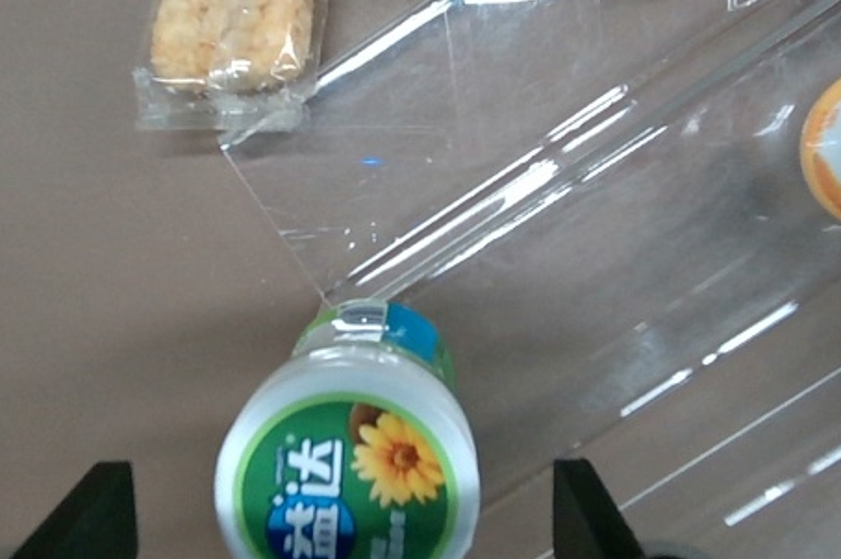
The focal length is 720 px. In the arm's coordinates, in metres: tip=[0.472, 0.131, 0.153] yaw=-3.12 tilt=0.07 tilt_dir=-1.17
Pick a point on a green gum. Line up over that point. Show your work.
Green gum: at (345, 484)
Going straight down, the gripper lands at: (350, 468)
Offset right in the picture ≈ 0.000 m
Offset up in the picture ≈ 0.002 m
Picture right, in the arm's axes = (cos(yaw), sin(yaw)) = (cos(-3.12), sin(-3.12)) = (-1.000, -0.022)
Picture up, in the arm's axes = (-sin(yaw), cos(yaw)) = (0.022, -1.000)
Move = offset right * picture right + offset up * picture up = 0.000 * (-1.000, -0.022) + 0.002 * (0.022, -1.000) = (0.000, -0.002) m
New position = tip + move = (0.472, 0.131) + (0.000, -0.002) = (0.472, 0.129) m
Distance to move = sqrt(0.000^2 + (-0.002)^2) = 0.002 m
Lined up to begin with (within 0.02 m)? 0.002 < 0.02, so yes
